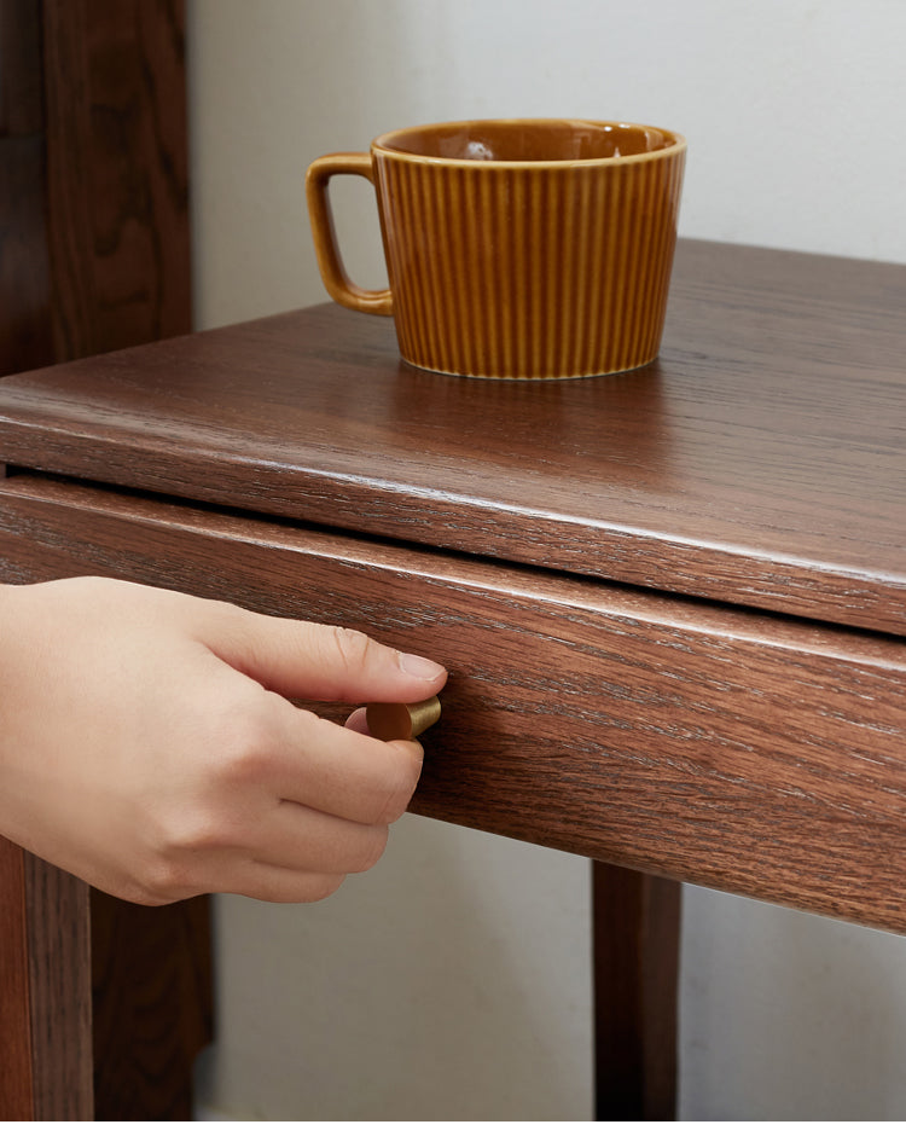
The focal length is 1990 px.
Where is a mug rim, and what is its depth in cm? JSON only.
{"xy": [530, 163], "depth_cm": 63.4}
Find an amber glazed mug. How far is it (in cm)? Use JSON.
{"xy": [516, 242], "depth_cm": 65.0}
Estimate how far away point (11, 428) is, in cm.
62.6
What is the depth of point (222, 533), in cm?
59.0
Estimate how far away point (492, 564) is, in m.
0.560
